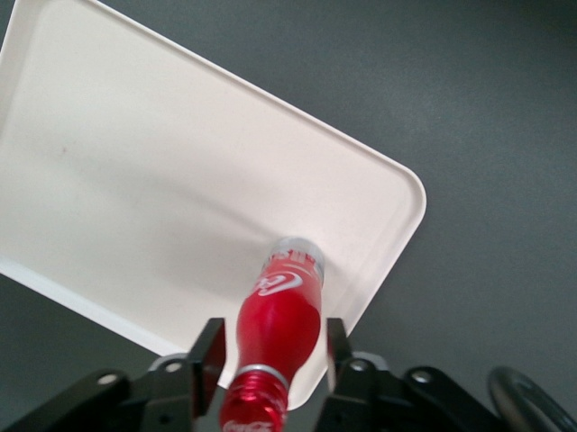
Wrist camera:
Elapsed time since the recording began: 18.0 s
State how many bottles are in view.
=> There is one bottle in view.
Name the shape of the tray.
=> Rectangular with rounded corners
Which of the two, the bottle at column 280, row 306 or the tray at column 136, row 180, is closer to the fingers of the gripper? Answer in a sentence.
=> Looking at the bottle at column 280, row 306 and the tray at column 136, row 180, the one closer to the robot's fingers is the bottle.
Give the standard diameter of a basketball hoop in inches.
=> 18 inches
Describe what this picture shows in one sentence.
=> A red bottle with white lettering sits between two black gripper fingers, over a white tray on a dark grey surface.
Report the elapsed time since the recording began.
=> 18.0 s
